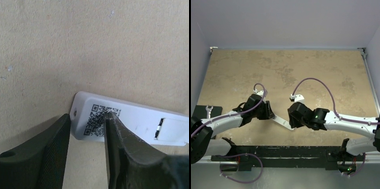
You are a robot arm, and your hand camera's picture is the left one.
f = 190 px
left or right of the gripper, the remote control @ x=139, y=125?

Right.

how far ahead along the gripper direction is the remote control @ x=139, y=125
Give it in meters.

0.009 m.

